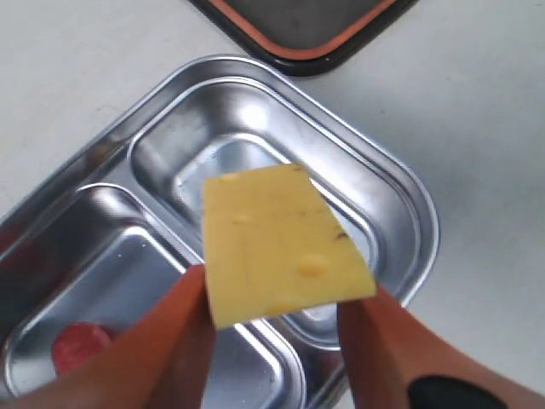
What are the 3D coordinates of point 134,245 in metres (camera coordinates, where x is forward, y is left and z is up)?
(0.239, 0.078, -0.034)

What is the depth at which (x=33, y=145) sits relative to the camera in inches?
10.58

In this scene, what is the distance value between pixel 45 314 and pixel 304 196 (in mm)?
185

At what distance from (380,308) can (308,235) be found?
0.022 m

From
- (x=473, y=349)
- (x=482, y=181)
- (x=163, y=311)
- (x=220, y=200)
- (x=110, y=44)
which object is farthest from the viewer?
(x=110, y=44)

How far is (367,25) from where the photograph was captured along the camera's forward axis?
0.284 m

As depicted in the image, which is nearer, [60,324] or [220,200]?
[220,200]

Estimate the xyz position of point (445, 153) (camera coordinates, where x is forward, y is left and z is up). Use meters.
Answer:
(0.254, -0.105, 0.019)

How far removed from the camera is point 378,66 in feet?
0.914

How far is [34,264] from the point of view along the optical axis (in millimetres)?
211

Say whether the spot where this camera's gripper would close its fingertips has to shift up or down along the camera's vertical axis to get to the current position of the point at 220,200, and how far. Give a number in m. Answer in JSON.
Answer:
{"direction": "up", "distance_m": 0.027}

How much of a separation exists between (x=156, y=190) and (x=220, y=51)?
0.119m

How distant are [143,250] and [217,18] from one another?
167 millimetres

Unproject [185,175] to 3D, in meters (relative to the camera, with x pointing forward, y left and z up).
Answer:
(0.254, 0.052, 0.006)

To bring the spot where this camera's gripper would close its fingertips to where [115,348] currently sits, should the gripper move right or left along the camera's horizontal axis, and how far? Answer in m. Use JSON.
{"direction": "left", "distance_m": 0.030}

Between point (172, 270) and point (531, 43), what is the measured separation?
27.1 cm

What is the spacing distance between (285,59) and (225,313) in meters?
0.218

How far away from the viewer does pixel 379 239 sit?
0.755 ft

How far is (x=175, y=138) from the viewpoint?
23.2cm

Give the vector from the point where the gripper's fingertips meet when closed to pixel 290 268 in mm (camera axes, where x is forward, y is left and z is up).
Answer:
(-29, -2, 14)

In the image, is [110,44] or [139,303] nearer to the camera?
[139,303]

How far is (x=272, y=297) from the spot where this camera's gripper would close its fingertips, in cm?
3.5

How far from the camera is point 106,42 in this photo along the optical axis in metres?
0.297

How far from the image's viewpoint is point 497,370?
0.211 metres

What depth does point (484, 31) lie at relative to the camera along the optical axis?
285mm

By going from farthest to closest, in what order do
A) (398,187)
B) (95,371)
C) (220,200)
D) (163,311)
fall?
1. (398,187)
2. (220,200)
3. (163,311)
4. (95,371)

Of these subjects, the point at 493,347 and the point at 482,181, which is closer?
the point at 493,347
